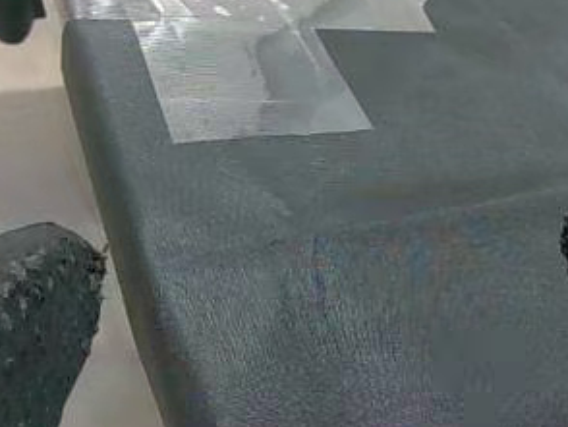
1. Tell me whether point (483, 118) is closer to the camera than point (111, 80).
no
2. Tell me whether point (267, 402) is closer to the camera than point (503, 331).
yes
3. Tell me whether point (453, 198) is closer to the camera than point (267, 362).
no
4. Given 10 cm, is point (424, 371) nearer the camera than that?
no
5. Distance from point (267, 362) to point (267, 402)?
1.0 cm
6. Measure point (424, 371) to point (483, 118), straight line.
10.7 cm
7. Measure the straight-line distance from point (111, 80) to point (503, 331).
12.6 cm
